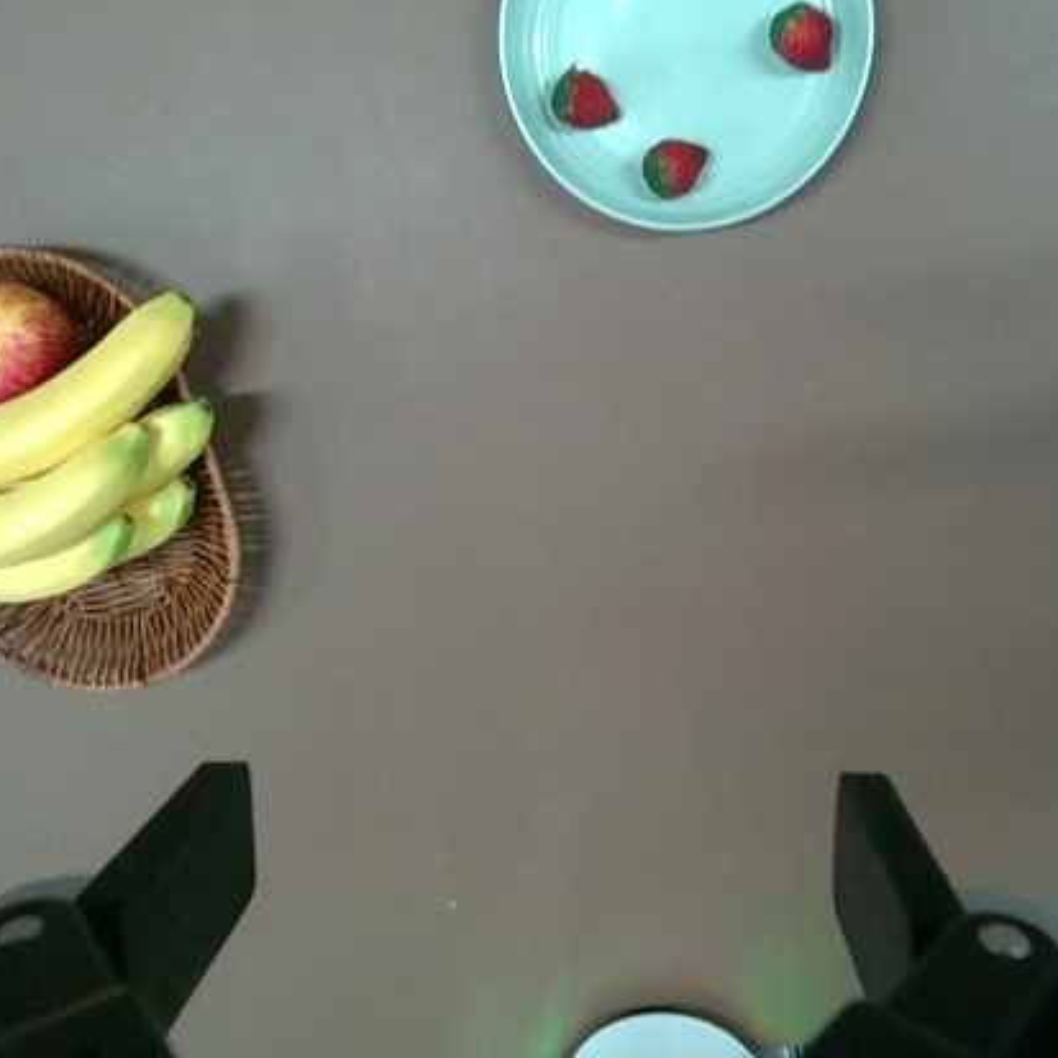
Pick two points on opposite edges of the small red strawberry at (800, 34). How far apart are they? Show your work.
True size ≈ 3.2 cm
Endpoints: (800, 3), (800, 67)
Apparent size = 67 - 3 = 64 px
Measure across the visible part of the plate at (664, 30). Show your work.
True size ≈ 19.8 cm
Endpoints: (500, 30), (872, 30)
Apparent size = 872 - 500 = 372 px
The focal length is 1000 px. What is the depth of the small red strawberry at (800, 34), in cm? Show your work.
Depth = focal length · true size / apparent size = 1000 · 3.2 / 64 = 50.0 cm
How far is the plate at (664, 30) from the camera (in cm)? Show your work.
Depth = focal length · true size / apparent size = 1000 · 19.8 / 372 = 53.2 cm
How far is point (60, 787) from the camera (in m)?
0.681
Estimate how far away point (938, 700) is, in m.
0.635
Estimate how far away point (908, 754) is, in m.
0.645
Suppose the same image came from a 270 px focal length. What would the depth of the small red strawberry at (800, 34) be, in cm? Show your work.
Depth = focal length · true size / apparent size = 270 · 3.2 / 64 = 13.5 cm
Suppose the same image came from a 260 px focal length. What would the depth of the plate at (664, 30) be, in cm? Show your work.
Depth = focal length · true size / apparent size = 260 · 19.8 / 372 = 13.8 cm
